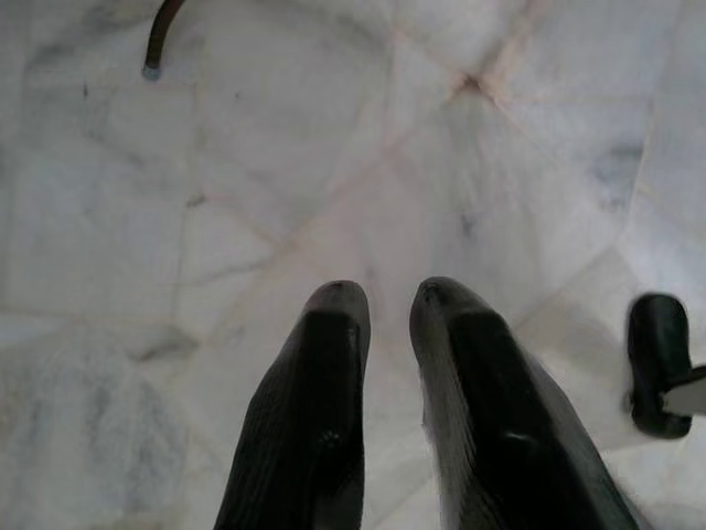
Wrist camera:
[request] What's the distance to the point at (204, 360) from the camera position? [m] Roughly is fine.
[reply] I'd say 0.72m.
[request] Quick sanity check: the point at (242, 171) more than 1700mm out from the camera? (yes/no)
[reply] no
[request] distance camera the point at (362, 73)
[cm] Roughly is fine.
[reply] 70cm.
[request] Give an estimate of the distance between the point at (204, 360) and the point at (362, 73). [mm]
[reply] Around 521mm, point to point.
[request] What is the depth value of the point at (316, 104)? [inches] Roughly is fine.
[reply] It's 28in away.
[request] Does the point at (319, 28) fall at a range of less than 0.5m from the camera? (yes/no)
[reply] no
